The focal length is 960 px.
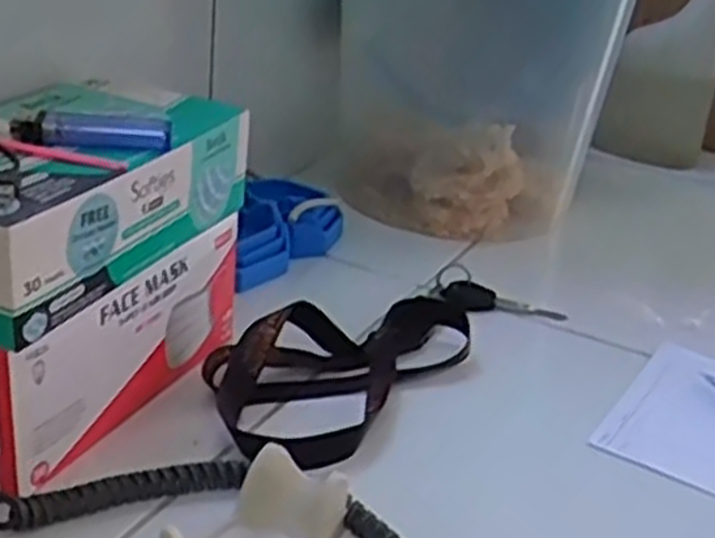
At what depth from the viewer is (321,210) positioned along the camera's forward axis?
2.403 ft

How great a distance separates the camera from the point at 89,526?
44.0 cm

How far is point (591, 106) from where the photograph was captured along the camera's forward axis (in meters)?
0.910

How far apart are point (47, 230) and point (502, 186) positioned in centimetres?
47.7

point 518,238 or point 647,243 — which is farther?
point 647,243

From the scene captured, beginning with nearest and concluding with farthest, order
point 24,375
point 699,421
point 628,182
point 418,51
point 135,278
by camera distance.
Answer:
point 24,375
point 135,278
point 699,421
point 418,51
point 628,182

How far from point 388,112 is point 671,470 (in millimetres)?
424

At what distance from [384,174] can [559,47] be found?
17.8 cm

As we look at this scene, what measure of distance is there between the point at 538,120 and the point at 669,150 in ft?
0.631

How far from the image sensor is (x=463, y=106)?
0.943m

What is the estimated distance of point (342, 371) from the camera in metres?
0.589

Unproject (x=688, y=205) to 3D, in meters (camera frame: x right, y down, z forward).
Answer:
(0.320, -0.061, 0.978)

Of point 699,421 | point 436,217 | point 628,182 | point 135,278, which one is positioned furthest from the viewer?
point 628,182

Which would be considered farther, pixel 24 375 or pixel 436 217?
pixel 436 217

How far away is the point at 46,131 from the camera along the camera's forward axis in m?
0.474

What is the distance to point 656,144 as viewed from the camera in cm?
104.4

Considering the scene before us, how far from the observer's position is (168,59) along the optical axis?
2.428ft

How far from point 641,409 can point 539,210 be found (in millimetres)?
282

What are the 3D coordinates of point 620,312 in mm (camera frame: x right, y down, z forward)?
(183, 31, 695)

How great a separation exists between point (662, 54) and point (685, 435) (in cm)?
63.1

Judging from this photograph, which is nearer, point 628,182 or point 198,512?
point 198,512

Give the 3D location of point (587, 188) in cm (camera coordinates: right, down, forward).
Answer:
(23.1, -8.1, 100.9)

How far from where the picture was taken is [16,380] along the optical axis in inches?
16.63
